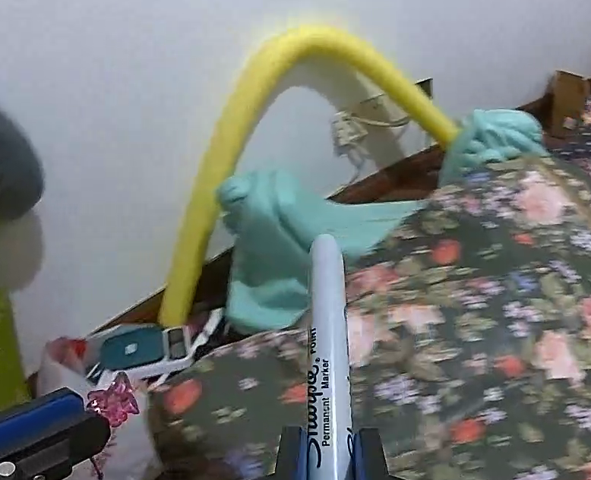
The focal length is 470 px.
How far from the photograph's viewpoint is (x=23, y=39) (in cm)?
60.2

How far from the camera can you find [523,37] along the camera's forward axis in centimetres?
123.4

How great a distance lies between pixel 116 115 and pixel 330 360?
765 millimetres

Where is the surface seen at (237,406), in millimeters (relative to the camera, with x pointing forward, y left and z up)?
(313, 42, -116)

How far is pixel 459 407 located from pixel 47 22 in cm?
76.0

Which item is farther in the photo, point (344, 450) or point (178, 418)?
point (178, 418)

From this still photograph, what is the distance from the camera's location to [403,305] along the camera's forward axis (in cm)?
34.8

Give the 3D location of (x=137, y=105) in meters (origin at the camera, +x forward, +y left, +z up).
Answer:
(0.775, 0.277, 0.246)

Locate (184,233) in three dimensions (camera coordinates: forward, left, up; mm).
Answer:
(938, 225, 17)

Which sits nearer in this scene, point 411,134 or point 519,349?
point 519,349

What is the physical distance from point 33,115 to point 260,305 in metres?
0.54

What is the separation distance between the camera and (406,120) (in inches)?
44.57

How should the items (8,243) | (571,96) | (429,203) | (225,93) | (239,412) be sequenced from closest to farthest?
(239,412) → (429,203) → (8,243) → (225,93) → (571,96)

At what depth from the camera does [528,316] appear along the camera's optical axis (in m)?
0.33

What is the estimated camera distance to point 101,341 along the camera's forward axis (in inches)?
35.78

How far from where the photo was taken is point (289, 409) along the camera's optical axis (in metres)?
0.31

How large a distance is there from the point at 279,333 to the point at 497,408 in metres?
0.17

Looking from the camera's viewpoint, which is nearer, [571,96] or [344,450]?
[344,450]

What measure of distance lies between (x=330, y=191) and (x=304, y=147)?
0.16 metres

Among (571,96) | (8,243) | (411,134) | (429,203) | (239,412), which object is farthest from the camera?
(571,96)

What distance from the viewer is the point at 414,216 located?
1.432 feet

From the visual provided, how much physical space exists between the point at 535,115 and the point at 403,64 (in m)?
0.73

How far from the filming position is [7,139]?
21.26 inches
